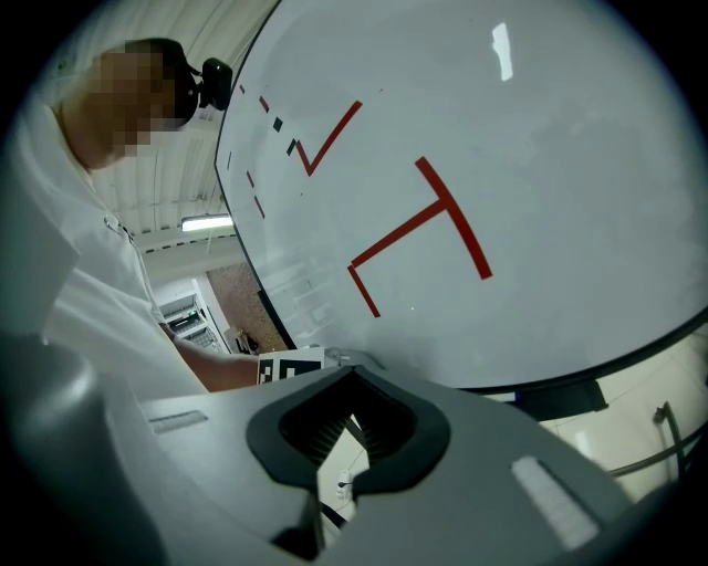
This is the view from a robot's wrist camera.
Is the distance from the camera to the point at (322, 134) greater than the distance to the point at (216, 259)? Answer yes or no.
No
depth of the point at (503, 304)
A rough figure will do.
5 inches
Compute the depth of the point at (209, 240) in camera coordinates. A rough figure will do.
91 inches
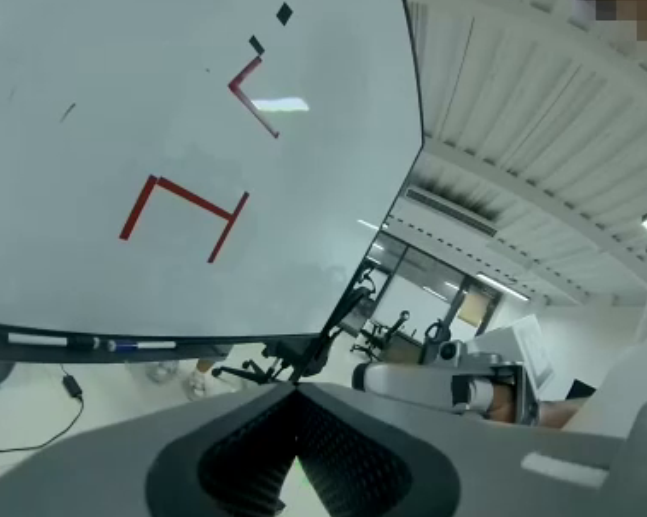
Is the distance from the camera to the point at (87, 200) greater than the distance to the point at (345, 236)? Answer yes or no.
No
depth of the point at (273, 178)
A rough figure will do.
16 inches
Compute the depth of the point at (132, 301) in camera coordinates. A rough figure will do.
11 inches
